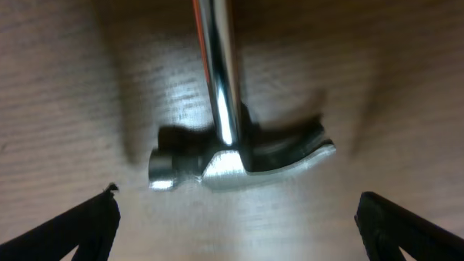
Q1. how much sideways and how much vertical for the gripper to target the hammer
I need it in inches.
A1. Left by 0.0 inches; up by 1.0 inches

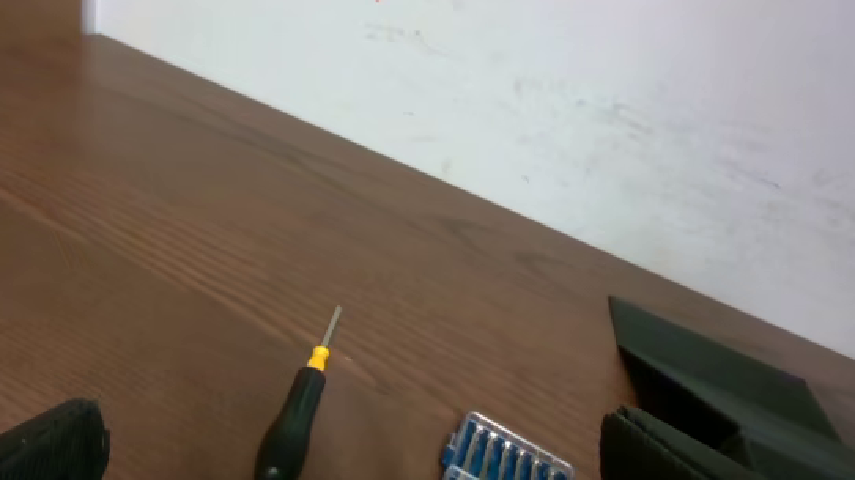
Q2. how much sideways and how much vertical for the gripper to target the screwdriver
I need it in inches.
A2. Left by 1.4 inches; down by 5.0 inches

